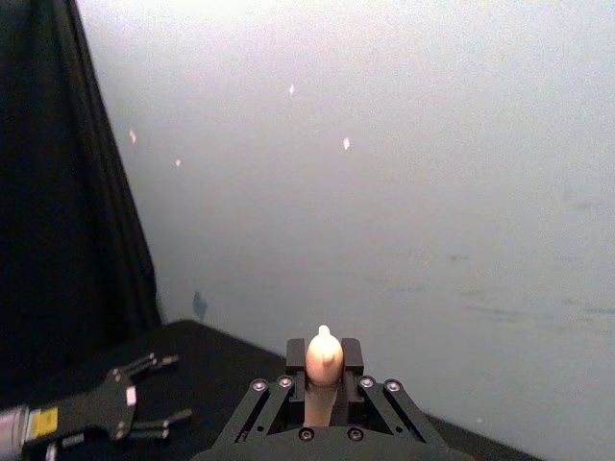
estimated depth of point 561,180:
33.0 cm
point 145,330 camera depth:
98.8 cm
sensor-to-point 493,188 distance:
37.1 cm
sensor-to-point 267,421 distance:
11.5 cm
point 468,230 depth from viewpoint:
39.9 cm
